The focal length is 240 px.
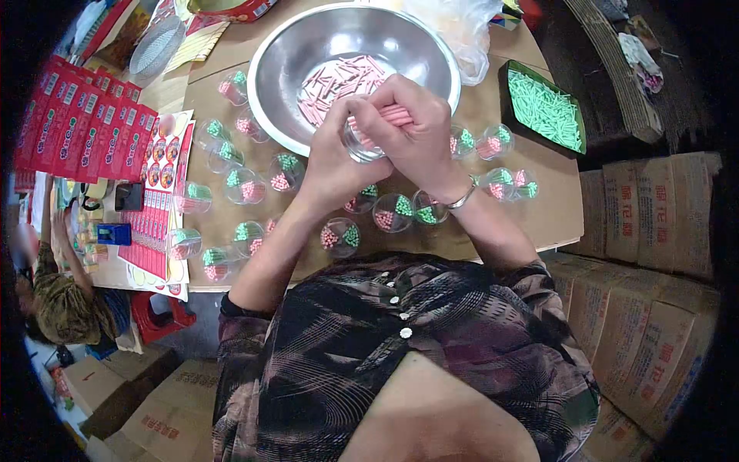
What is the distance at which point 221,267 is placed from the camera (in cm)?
36.5

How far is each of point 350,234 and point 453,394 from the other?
0.280 m

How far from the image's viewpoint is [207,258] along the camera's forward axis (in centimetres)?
36.1

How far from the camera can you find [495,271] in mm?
282

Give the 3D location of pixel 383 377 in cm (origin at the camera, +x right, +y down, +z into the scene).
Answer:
(1.1, 11.5, 15.9)

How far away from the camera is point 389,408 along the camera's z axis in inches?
5.32

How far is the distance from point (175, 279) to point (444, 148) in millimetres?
603

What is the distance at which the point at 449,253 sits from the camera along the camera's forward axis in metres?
0.475

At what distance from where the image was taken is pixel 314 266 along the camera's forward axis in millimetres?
423

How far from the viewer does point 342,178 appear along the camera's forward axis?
0.714 feet

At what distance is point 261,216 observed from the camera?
422mm

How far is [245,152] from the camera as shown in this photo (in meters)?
0.418

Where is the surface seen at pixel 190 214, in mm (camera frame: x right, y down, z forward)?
(-392, -34, 410)

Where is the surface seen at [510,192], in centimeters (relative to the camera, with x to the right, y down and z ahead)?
(27.2, -7.2, 39.1)
